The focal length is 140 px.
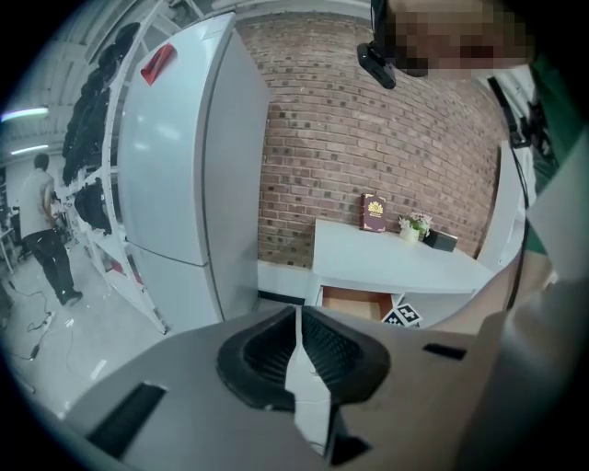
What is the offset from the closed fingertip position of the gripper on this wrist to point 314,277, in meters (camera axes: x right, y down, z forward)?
(0.042, 0.063, 0.257)

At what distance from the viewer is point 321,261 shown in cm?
41.0

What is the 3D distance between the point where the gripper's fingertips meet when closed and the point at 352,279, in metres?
0.285

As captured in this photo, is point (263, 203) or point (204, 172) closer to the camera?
point (204, 172)

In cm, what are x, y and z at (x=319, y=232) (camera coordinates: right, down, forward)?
(11.5, -1.3, 66.5)

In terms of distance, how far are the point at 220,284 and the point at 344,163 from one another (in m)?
0.927

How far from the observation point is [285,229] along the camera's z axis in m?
0.961

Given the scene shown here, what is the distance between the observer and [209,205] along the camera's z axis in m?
0.394

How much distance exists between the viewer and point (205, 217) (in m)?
0.385

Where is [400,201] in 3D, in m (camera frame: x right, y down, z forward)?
(0.709, -0.230, 0.795)

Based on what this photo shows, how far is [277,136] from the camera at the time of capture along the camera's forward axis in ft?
2.480

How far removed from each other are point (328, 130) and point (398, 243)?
780 millimetres

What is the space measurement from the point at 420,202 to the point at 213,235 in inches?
48.65

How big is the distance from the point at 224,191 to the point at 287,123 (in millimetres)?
629

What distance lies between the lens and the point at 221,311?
52.6cm

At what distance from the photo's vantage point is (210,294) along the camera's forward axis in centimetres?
43.5

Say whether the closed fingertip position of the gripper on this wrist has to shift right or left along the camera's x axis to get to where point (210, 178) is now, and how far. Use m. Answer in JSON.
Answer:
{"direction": "left", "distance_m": 0.274}

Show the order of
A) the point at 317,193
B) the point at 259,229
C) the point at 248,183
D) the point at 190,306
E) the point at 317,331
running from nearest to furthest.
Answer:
the point at 317,331, the point at 190,306, the point at 248,183, the point at 317,193, the point at 259,229

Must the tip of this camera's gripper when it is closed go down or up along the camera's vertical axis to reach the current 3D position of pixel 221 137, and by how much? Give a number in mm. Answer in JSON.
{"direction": "up", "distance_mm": 372}

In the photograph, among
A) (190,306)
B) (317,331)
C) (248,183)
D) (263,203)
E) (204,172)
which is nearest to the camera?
(317,331)

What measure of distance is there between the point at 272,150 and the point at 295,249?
0.696 m

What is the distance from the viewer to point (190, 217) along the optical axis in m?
0.324

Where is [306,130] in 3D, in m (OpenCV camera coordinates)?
(0.066, -0.640, 0.725)

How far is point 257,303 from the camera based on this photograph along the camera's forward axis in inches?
45.17

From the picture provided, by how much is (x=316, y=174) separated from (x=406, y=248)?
66.9cm

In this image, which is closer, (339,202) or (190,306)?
(190,306)
